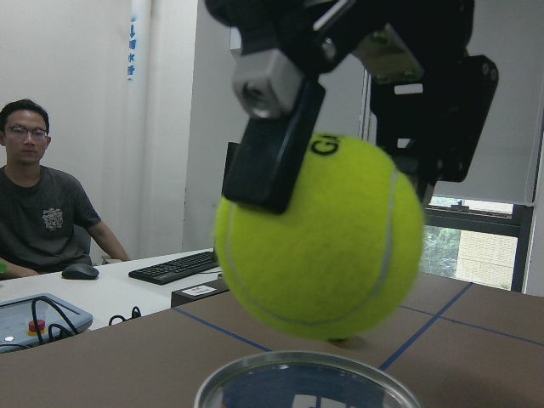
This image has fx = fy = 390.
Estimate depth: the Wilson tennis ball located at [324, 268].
12.4 cm

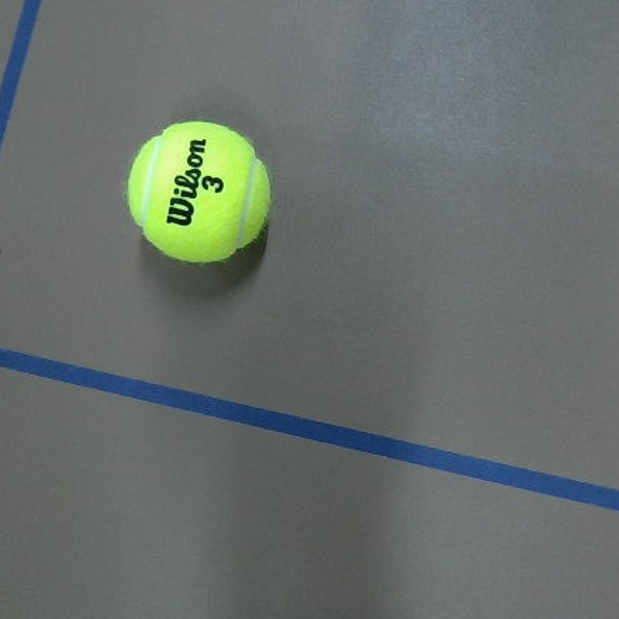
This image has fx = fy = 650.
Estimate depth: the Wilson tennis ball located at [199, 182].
29.4 cm

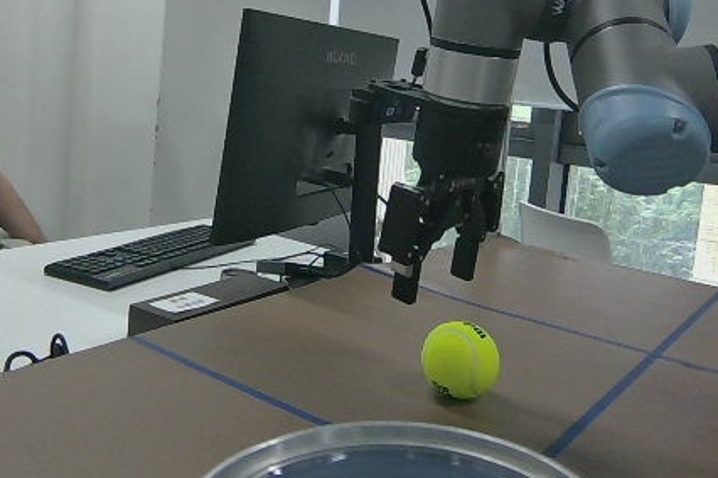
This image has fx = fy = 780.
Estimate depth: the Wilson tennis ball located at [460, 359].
67.4 cm

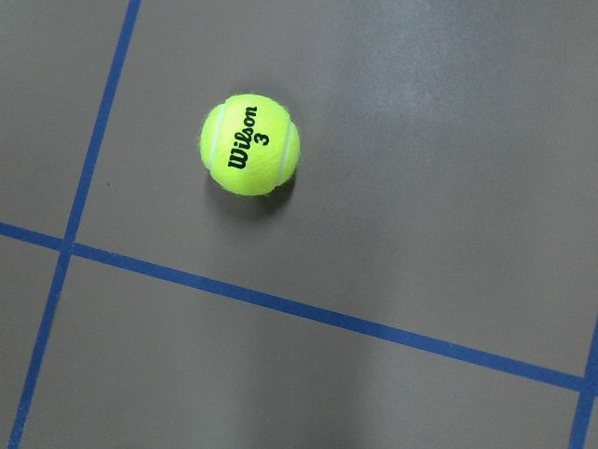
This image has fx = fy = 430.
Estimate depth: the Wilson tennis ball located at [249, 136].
27.3 cm

